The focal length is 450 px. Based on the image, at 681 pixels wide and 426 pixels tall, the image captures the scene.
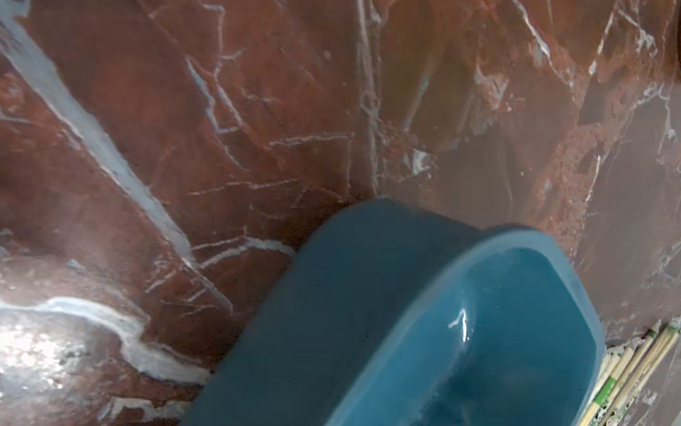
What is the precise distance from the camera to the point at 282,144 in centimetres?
15.4

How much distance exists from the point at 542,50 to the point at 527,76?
1.3 cm

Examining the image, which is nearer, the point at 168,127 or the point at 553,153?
the point at 168,127

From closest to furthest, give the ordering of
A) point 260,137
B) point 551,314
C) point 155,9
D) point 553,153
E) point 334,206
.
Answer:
point 155,9, point 260,137, point 334,206, point 551,314, point 553,153

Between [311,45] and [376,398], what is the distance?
0.164 metres

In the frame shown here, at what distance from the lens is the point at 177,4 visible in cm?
12.1

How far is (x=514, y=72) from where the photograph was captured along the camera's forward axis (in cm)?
21.7

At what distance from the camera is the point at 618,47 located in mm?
261

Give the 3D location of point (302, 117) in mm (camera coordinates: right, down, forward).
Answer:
(-14, -30, 156)

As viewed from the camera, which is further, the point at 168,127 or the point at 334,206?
the point at 334,206

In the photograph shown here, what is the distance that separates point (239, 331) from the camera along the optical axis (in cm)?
16.9

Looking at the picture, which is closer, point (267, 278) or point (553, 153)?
point (267, 278)

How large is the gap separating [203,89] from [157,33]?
1.9cm

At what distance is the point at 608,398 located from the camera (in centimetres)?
46.1

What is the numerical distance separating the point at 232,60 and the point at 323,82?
0.034 metres

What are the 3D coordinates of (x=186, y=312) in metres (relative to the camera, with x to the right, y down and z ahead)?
(-0.055, 0.033, 0.151)

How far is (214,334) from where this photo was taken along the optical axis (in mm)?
162

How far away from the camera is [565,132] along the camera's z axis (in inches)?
10.19

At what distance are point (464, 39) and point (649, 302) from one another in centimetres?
36.9

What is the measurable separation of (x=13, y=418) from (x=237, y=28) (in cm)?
13.1

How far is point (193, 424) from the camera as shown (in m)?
0.149

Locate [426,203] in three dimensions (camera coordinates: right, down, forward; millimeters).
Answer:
(37, -3, 210)

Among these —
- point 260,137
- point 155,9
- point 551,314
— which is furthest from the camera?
point 551,314
